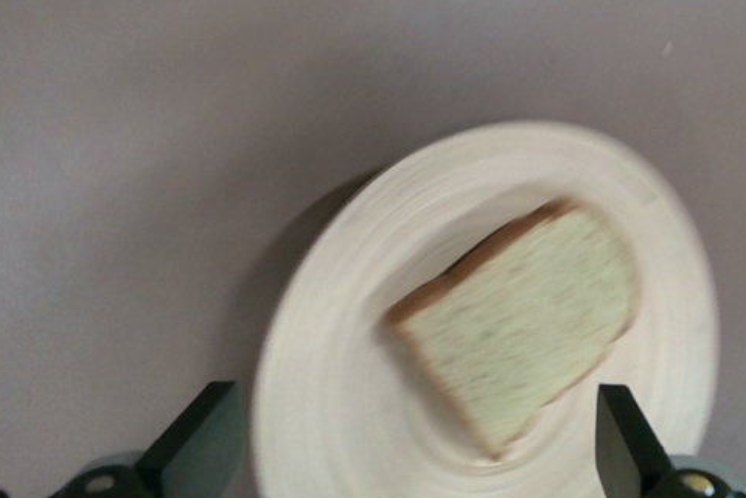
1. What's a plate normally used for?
Holding or serving food.
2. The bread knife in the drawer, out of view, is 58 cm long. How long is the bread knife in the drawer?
58 cm
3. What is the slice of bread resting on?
The slice of bread is on a white plate.
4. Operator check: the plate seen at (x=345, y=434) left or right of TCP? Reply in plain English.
Looks like left.
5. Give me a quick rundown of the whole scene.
A slice of bread with a brown crust sits on a round, off-white plate on a plain greyish surface. Two dark gripper fingers reach in from the bottom edge, and the image is a bit blurry.
